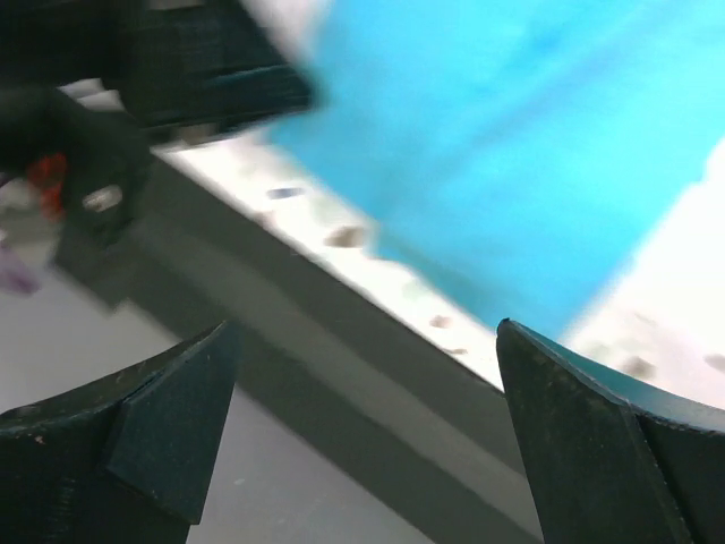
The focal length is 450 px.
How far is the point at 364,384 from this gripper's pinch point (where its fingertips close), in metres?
0.133

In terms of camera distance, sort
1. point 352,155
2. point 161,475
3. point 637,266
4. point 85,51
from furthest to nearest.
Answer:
point 352,155 > point 637,266 > point 85,51 > point 161,475

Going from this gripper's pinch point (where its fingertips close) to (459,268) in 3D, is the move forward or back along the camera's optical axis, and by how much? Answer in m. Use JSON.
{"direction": "forward", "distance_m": 0.092}

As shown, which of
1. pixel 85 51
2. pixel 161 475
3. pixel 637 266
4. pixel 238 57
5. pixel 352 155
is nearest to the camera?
pixel 161 475

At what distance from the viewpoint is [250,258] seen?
10.95 inches

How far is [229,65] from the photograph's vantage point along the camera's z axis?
18.8cm

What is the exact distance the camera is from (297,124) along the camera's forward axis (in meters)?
0.249

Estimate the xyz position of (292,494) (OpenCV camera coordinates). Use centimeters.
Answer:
(-5.6, 15.4, 31.5)

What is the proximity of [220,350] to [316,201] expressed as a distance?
14.4cm

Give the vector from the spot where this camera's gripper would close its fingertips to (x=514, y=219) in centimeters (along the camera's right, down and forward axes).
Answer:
(7.4, -4.8, 7.7)

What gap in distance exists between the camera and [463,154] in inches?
8.91

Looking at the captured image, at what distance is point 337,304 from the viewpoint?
26.8cm

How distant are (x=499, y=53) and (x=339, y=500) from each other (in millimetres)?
287

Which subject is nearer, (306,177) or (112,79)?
(112,79)

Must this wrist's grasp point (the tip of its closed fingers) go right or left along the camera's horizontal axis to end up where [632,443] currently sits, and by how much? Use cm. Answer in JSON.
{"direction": "right", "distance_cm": 4.4}

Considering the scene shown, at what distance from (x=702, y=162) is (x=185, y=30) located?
0.731ft

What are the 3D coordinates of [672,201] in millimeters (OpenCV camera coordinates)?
(138, -36, 203)

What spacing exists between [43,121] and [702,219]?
384mm

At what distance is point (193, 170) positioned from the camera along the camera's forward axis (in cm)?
27.8

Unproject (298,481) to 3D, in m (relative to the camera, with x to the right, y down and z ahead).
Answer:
(-0.051, 0.141, 0.310)

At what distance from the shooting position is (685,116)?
0.633ft

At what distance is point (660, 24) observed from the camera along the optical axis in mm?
188

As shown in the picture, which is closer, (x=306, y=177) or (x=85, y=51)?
(x=85, y=51)

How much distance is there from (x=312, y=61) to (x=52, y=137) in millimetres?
191

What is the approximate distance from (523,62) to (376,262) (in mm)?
124

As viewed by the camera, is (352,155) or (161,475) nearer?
(161,475)

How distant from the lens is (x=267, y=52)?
201 millimetres
